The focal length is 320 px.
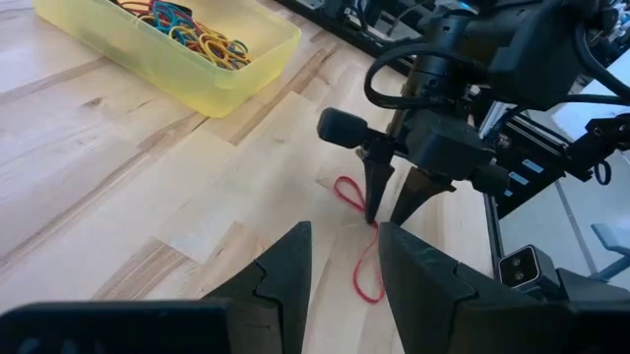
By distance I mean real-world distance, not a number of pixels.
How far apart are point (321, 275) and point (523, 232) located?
2.194 meters

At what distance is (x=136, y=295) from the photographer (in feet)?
0.671

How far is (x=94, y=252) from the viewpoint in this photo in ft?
0.695

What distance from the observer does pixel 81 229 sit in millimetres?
218

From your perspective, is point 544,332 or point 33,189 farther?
point 33,189

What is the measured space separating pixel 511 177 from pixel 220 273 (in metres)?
0.694

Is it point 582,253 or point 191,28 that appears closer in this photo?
point 191,28

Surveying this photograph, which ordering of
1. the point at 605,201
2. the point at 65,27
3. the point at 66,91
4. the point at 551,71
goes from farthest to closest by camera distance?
the point at 605,201 → the point at 65,27 → the point at 66,91 → the point at 551,71

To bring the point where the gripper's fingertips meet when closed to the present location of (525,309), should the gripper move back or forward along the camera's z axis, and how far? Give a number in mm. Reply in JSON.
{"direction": "back", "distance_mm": 67}

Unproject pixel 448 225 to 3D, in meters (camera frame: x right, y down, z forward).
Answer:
(0.158, 0.055, 0.385)

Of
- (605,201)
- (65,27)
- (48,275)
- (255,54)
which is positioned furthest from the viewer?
(605,201)

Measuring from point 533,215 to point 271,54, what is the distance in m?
2.458

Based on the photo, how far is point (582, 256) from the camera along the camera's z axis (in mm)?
2123

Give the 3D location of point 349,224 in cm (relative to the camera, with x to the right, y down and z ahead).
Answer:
(3.2, 4.5, 32.1)

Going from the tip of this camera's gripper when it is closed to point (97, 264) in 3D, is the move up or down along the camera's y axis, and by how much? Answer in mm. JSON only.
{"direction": "down", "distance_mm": 36}

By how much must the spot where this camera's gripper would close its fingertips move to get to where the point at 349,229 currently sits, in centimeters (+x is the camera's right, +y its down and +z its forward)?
(2.2, 3.0, 20.8)

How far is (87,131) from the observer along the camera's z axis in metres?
0.271

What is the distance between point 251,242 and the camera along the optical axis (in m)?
0.264

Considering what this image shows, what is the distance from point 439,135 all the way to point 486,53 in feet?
0.243

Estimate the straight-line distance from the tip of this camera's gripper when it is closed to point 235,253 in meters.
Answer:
0.166

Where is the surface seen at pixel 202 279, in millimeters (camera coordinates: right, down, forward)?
(-83, 72, 228)

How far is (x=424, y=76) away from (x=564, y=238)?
2547 millimetres

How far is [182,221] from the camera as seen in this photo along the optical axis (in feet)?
0.826

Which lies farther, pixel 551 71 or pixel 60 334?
pixel 551 71

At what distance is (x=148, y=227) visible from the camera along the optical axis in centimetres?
23.7

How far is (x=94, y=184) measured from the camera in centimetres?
24.3

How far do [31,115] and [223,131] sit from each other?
15.7 cm
